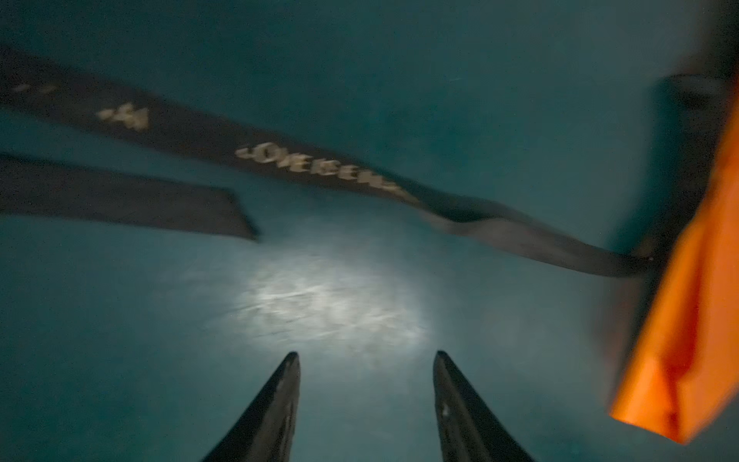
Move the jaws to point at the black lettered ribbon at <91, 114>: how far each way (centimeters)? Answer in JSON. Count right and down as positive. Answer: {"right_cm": -13.1, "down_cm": -7.6}
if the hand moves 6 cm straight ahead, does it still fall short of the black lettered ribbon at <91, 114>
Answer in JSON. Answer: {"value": true}
